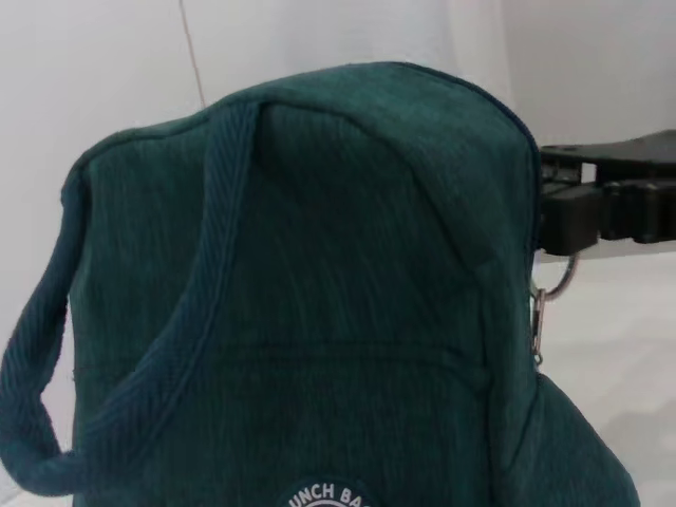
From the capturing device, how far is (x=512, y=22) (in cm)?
150.2

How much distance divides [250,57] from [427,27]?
1.671 ft

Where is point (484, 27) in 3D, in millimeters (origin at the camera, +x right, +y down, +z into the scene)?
(317, -474, 1342)

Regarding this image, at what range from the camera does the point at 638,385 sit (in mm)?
427

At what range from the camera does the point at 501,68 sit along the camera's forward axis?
143.1 centimetres

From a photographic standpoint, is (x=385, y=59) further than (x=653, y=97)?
No

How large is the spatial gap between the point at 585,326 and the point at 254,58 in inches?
16.45

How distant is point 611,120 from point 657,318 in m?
1.04

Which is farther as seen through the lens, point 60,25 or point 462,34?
point 462,34

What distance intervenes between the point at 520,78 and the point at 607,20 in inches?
8.42

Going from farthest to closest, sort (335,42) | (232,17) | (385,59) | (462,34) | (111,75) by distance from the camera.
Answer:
(462,34) → (385,59) → (335,42) → (232,17) → (111,75)

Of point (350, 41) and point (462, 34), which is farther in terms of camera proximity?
point (462, 34)

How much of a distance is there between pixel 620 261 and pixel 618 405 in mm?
400

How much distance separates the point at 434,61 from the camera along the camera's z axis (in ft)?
3.60

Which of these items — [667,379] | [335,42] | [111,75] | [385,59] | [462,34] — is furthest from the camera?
[462,34]

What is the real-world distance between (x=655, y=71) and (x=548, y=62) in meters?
0.22

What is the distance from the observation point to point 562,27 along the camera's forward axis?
4.789 ft

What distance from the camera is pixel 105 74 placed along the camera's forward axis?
0.51m

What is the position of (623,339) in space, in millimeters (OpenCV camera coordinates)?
(230, 66, 511)

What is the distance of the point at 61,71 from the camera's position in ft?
1.57

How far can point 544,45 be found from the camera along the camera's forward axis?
148.4 centimetres

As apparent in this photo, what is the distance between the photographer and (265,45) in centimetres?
69.2

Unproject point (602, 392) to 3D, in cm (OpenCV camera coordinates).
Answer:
(17.8, 8.9, 42.5)
